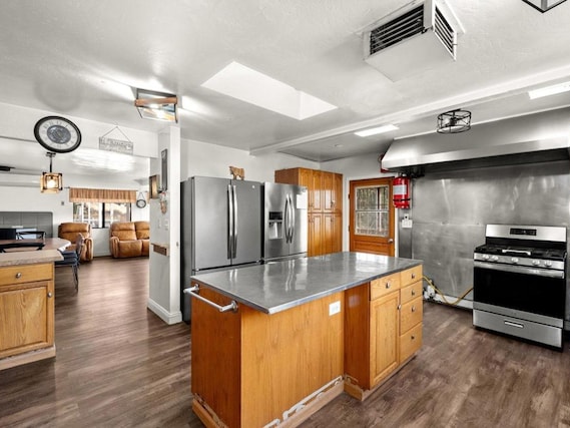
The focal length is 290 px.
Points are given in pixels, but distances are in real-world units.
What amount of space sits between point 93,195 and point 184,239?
7002 mm

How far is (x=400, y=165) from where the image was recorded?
12.3 feet

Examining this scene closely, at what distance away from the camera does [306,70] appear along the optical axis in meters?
2.24

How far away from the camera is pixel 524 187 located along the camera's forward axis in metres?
3.47

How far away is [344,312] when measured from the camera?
7.18ft

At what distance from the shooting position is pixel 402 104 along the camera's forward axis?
2861mm

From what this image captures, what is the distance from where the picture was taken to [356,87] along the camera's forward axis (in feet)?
8.20

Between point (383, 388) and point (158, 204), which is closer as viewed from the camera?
point (383, 388)

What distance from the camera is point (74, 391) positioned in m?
2.27

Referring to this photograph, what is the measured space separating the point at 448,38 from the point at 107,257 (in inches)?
399

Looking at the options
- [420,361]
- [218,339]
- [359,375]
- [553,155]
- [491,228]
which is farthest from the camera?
[491,228]

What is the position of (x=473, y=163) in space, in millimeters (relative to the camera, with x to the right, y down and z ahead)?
(2455, -651, 3653)

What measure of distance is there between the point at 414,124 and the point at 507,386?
2754mm

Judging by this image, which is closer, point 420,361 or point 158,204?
point 420,361

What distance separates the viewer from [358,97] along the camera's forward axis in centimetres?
271

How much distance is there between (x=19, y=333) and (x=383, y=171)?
16.0ft

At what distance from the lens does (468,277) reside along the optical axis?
3.95 metres

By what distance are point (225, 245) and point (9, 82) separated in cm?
245

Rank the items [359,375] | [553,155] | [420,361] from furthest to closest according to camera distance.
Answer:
[553,155] → [420,361] → [359,375]

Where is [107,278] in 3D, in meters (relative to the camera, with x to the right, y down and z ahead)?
(-3.71, 1.35, 6.23)

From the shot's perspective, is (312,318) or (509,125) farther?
(509,125)

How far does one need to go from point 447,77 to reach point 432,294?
317 centimetres

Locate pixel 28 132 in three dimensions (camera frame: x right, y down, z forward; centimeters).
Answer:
(-260, -82, 305)
